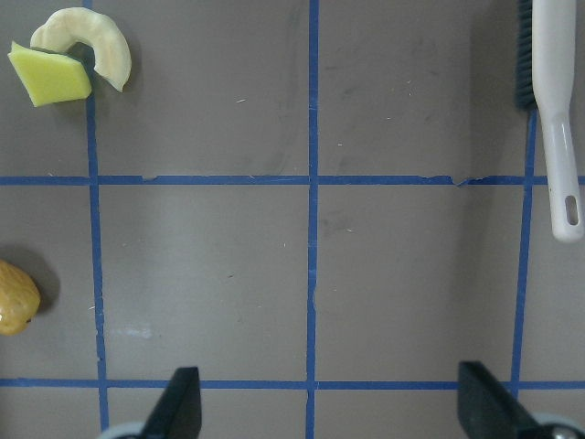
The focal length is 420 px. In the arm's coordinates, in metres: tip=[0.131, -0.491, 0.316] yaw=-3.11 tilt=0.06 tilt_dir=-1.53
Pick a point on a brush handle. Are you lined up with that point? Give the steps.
Brush handle: at (553, 16)
Spot straight below the gripper: (308, 259)
Gap right in the image ≈ 0.231 m
Gap up in the image ≈ 0.232 m
Image right, in the arm's axes = (cos(yaw), sin(yaw)) = (cos(-3.11), sin(-3.11)) = (-1.000, -0.032)
Image up, in the arm's axes = (-sin(yaw), cos(yaw)) = (0.032, -1.000)
Move = gap right × image right + gap up × image up = 0.231 × (-1.000, -0.032) + 0.232 × (0.032, -1.000) = (-0.224, -0.239) m
Target = tip + move = (0.131, -0.491) + (-0.224, -0.239) = (-0.093, -0.730) m
Length of the move = √((-0.224)² + (-0.239)²) = 0.328 m
Lined up (within 0.02 m)? 0.328 ≥ 0.02, so no
